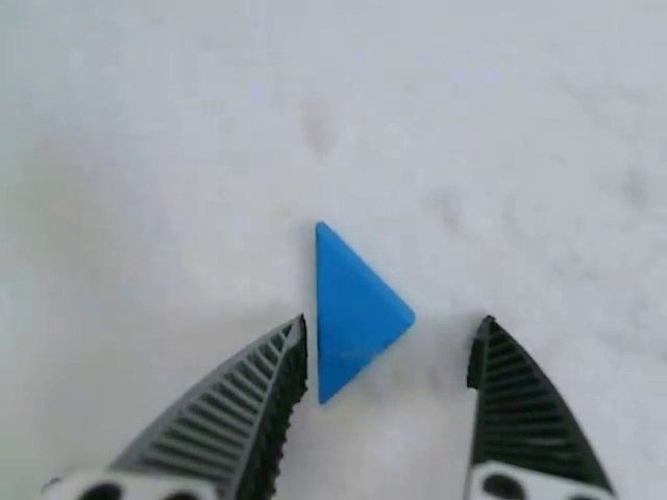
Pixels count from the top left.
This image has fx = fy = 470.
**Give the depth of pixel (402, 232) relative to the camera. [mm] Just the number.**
113

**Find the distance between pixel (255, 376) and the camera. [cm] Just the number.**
9.9

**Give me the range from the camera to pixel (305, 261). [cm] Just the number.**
11.9

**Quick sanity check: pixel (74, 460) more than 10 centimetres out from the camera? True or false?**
True

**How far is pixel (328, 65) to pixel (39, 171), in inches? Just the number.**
3.2

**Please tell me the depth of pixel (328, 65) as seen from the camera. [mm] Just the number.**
109

